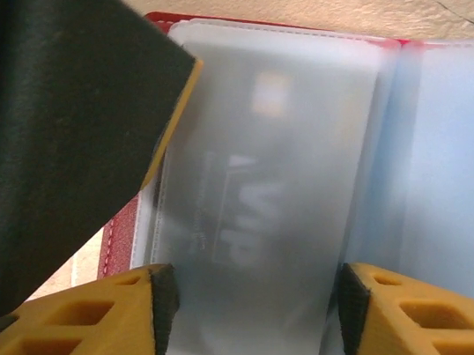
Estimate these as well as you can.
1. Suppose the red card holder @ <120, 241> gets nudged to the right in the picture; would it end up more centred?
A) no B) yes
B
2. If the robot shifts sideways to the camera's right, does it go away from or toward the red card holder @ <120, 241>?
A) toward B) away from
B
